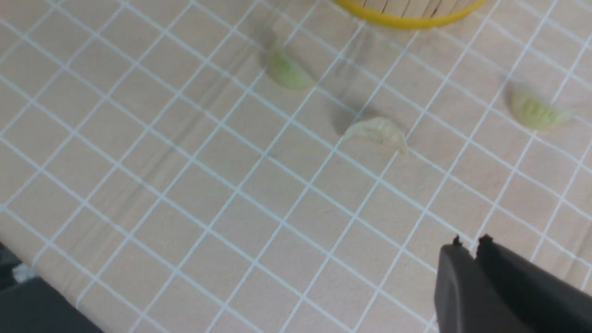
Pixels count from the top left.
**Which of the two, the spot at pixel (143,185) or the spot at pixel (483,303), is further from the camera?**
The spot at pixel (143,185).

**what is distance of the spot at pixel (301,150) to the camera**
0.378 m.

**Which is more close to camera, the spot at pixel (296,224) or the spot at pixel (447,256)?**
The spot at pixel (447,256).

**The spot at pixel (340,103) is how far from the camera?**
0.392 m.

